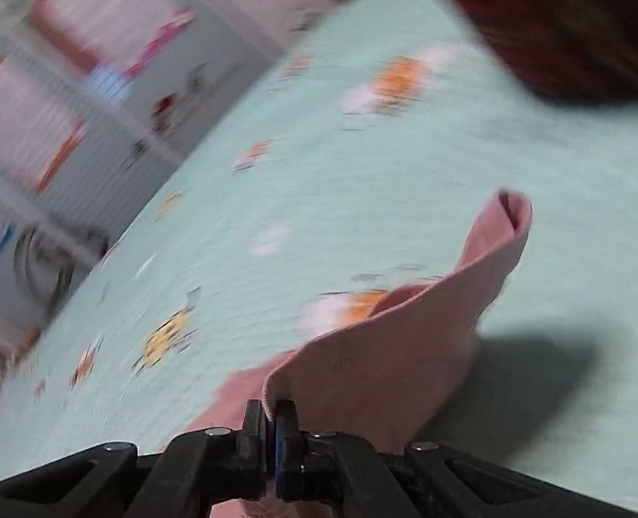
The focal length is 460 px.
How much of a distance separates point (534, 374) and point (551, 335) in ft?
0.082

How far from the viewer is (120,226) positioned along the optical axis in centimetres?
218.9

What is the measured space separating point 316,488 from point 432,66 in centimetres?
58.6

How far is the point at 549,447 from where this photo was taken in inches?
7.65

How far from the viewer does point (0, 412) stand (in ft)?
4.182

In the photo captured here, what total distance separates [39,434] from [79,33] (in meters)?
1.776

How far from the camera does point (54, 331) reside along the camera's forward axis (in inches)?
50.27

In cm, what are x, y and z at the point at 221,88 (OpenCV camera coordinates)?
(-44.2, -80.8, 205.0)

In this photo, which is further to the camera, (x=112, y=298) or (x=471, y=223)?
(x=112, y=298)

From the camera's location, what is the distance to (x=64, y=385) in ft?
2.790

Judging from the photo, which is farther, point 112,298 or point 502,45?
point 112,298

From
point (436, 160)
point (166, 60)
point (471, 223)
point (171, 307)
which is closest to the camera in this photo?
point (471, 223)

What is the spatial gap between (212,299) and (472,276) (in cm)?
45.2

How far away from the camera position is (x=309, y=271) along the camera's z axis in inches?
17.93

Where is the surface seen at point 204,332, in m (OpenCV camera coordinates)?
(-0.135, 0.087, 0.534)

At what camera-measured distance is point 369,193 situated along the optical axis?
1.551 ft

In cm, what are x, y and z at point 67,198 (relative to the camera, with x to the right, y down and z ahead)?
(-123.4, -32.5, 205.1)

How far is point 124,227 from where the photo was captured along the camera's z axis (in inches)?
86.54

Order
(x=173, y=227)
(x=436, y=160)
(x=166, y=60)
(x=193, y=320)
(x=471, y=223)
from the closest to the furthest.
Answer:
(x=471, y=223)
(x=436, y=160)
(x=193, y=320)
(x=173, y=227)
(x=166, y=60)

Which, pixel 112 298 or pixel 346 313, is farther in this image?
pixel 112 298

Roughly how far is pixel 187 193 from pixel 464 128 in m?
0.737

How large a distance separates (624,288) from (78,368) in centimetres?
91.9

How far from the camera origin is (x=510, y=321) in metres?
0.261
